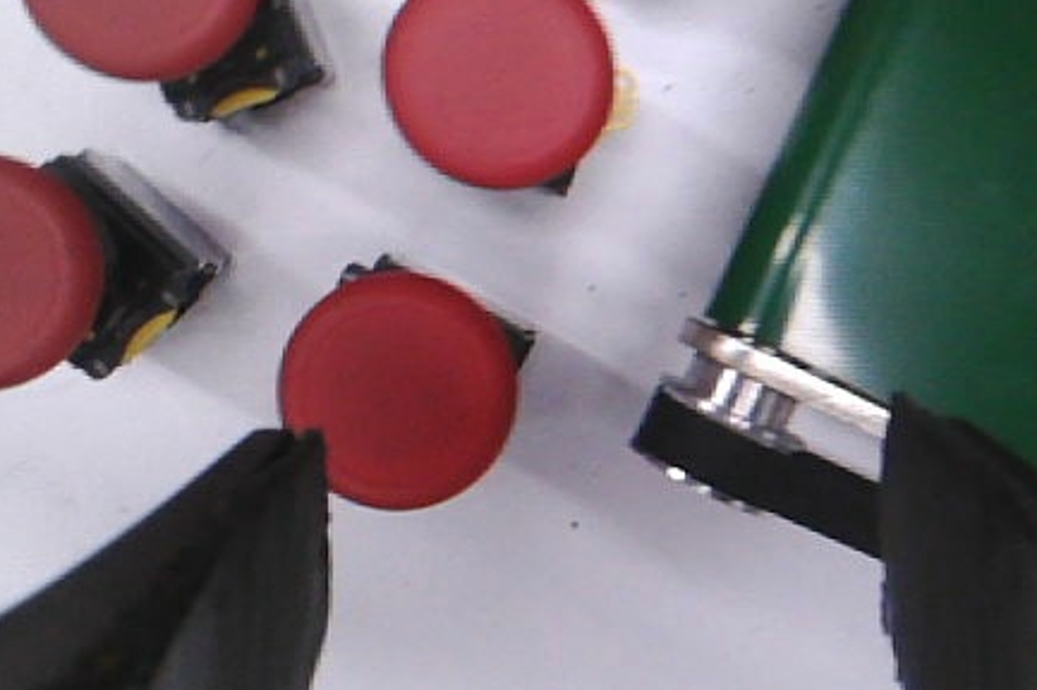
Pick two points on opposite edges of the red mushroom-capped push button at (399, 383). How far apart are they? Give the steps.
Physical span ≈ 3.8 cm
Edges: (335, 292), (471, 484)
Span in pixels = sqrt((471 - 335)^2 + (484 - 292)^2) = 235 px
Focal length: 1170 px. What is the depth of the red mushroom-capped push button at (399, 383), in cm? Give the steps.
Distance from the camera = focal length * physical span / span in pixels = 1170 * 3.8 / 235 = 18.9 cm
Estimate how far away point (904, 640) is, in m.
0.115
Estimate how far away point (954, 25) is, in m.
0.199
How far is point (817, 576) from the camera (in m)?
0.267
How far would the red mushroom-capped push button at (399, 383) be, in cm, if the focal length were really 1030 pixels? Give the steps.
Distance from the camera = focal length * physical span / span in pixels = 1030 * 3.8 / 235 = 16.7 cm
